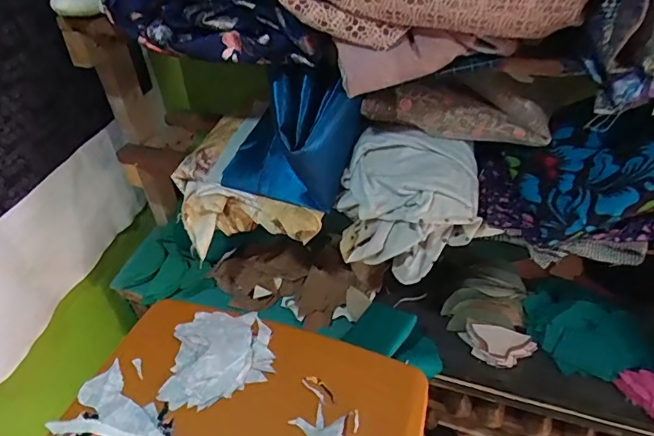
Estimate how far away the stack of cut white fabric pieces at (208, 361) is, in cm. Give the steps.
Opposite edges: (170, 370), (274, 370)
Real span: about 15.9 cm
Span in pixels = 274 - 170 = 104 px
Focal length: about 490 px
Depth = focal length * real span / span in pixels = 490 * 15.9 / 104 = 74.9 cm
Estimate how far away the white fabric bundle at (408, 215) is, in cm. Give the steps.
Opposite edges: (408, 128), (408, 285)
Real span: about 22.6 cm
Span in pixels = 285 - 128 = 157 px
Depth = focal length * real span / span in pixels = 490 * 22.6 / 157 = 70.5 cm
